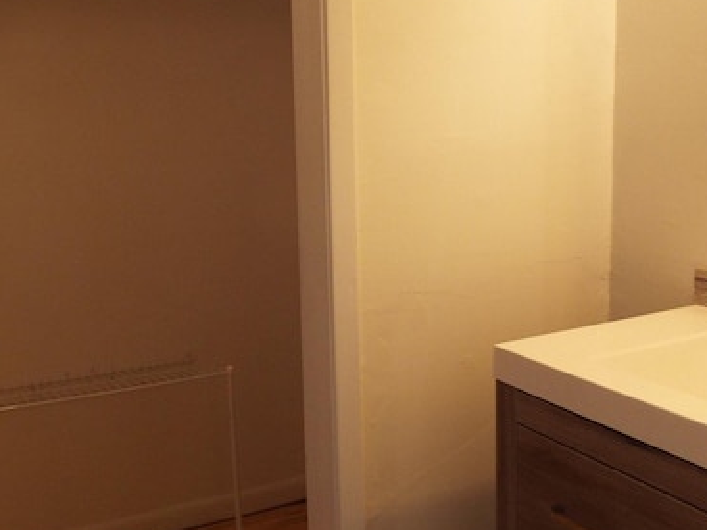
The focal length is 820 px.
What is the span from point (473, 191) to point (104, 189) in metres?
1.19

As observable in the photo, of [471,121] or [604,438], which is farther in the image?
[471,121]

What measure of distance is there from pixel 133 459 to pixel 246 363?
46cm

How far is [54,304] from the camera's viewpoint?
7.57 feet

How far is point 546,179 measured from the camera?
172 cm

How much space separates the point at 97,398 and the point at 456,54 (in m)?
1.52

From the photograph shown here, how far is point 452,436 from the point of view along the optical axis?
5.53 ft

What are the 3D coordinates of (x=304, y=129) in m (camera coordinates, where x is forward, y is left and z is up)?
(1.48, 0.09, 0.25)

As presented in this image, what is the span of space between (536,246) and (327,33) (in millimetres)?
647

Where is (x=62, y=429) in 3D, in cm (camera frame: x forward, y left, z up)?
(239, 86, -49)

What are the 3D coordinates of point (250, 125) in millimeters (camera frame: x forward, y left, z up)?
(2513, 319, 433)

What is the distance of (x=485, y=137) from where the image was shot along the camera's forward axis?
1.62 m

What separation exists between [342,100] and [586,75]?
0.60 m

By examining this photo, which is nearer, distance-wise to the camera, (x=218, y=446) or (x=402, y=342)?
(x=402, y=342)

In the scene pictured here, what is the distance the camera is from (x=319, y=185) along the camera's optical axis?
1459mm

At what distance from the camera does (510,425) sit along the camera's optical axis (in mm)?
1397

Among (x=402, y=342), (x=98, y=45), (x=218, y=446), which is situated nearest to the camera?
(x=402, y=342)

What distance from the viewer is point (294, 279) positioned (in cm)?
268

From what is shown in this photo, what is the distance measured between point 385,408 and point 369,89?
1.97ft

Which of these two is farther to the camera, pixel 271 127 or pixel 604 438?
pixel 271 127

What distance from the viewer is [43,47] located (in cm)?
216

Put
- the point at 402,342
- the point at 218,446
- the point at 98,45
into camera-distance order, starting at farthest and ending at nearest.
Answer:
1. the point at 218,446
2. the point at 98,45
3. the point at 402,342

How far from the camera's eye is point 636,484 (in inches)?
46.5
